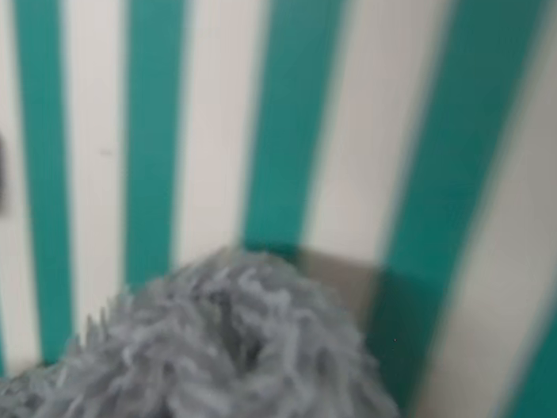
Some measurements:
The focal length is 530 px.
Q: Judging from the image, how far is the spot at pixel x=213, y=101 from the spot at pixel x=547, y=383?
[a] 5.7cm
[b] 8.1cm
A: a
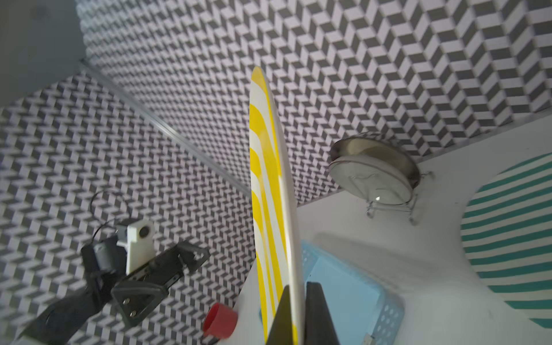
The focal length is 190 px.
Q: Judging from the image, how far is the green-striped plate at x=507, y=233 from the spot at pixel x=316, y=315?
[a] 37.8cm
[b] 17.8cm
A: a
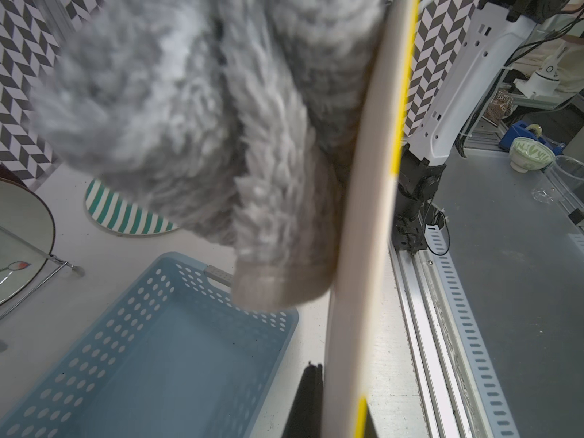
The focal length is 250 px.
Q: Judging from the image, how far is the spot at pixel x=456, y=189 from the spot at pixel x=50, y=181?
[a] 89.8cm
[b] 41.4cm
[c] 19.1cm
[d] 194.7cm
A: a
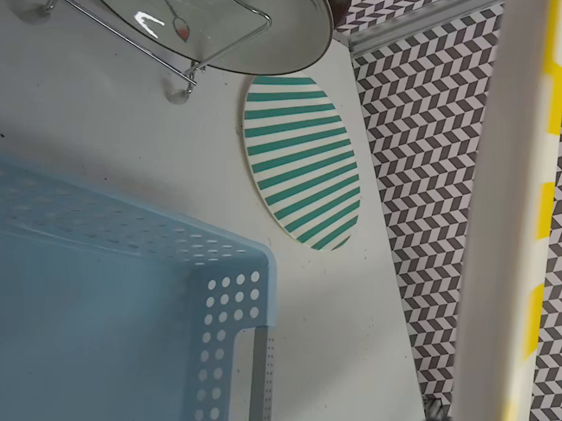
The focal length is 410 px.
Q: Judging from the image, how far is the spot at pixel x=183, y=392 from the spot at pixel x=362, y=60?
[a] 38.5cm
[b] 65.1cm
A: b
